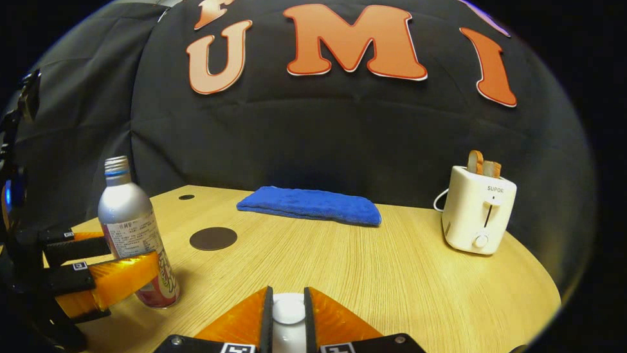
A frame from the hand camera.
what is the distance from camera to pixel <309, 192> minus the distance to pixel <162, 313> approx. 47.6 centimetres
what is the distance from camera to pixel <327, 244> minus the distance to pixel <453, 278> approx. 13.4 centimetres
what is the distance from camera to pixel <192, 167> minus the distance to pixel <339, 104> approx. 20.0 centimetres
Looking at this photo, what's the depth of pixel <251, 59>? approx. 54.4 centimetres
